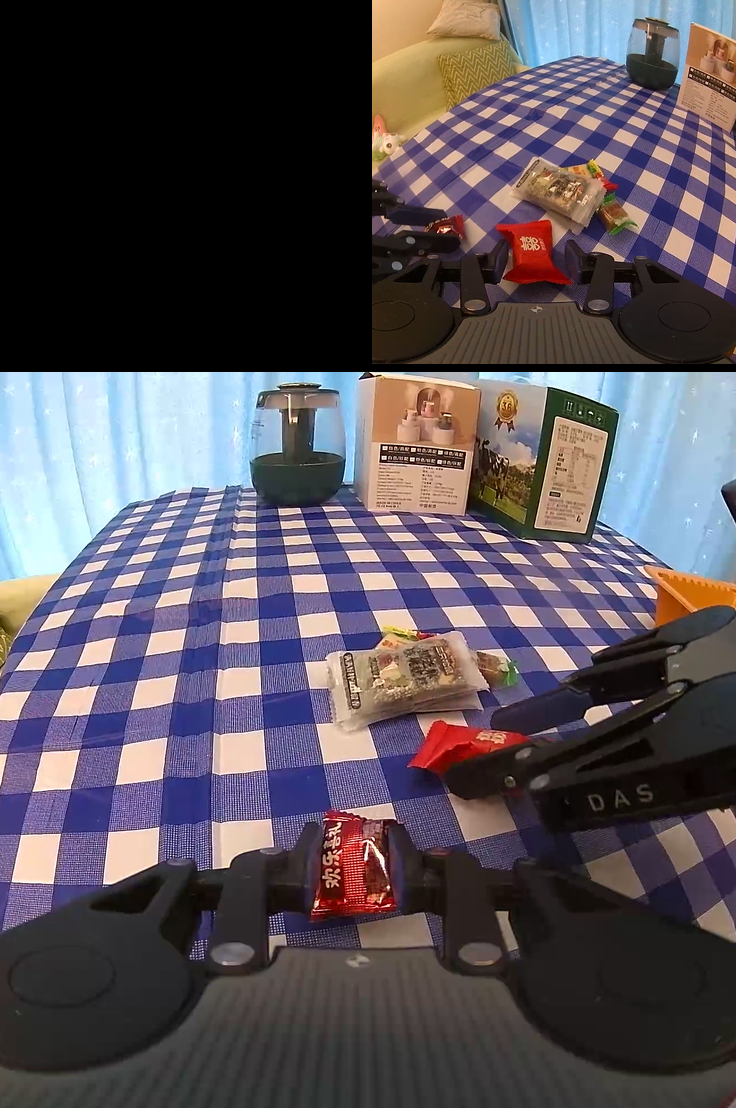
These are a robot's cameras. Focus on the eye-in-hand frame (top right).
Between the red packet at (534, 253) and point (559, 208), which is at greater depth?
point (559, 208)

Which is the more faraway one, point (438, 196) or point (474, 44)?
point (474, 44)

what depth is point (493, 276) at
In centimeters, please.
8.7

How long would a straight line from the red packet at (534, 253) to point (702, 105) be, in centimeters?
42.2

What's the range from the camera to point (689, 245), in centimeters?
16.7

